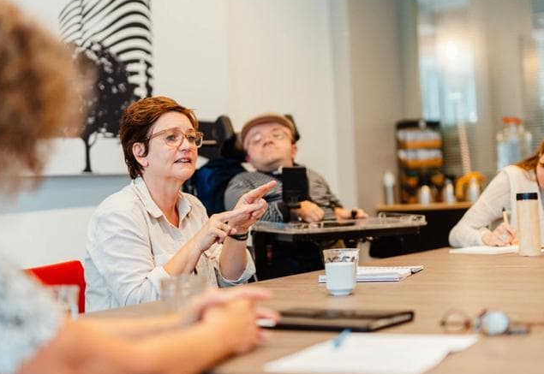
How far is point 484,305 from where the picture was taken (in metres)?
1.83

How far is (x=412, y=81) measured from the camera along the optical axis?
23.0 ft

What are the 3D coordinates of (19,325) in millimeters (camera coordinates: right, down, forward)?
(-324, 178, 1066)

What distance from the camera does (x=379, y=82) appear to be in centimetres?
664

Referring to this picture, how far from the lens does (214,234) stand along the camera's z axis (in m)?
2.60

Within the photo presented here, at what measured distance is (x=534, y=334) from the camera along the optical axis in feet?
4.81

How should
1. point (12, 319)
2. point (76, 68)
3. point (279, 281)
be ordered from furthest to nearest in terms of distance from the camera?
point (76, 68) > point (279, 281) > point (12, 319)

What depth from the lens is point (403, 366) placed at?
1219mm

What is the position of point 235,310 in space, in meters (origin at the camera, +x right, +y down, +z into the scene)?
(-0.06, 0.21, 1.42)

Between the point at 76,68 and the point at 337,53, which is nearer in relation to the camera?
the point at 76,68

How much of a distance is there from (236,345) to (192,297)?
309 millimetres

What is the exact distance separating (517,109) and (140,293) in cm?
477

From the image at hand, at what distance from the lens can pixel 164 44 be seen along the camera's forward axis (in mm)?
4612

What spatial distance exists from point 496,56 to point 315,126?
1.64 meters

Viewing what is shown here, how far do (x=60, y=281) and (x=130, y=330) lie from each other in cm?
137

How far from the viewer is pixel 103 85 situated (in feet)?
13.5

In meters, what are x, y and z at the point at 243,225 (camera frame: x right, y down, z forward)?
(-0.09, 0.13, 2.74)

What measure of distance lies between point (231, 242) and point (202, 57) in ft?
7.49

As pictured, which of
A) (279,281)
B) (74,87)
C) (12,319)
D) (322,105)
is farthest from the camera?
(322,105)

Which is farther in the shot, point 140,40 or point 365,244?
point 365,244

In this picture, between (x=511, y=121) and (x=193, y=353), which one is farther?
(x=511, y=121)

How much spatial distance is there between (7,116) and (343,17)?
5368 mm

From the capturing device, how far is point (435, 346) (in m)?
1.36
